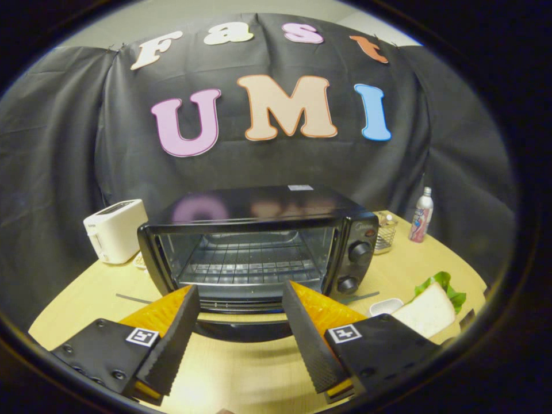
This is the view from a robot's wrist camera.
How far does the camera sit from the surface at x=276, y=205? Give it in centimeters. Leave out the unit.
27.8
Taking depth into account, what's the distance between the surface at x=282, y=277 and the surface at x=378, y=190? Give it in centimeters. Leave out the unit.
66.4
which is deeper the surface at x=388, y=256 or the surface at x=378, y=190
surface at x=378, y=190
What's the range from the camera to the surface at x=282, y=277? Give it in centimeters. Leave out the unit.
31.6
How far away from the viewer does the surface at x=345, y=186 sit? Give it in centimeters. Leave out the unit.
73.8
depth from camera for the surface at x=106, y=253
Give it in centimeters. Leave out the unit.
33.3
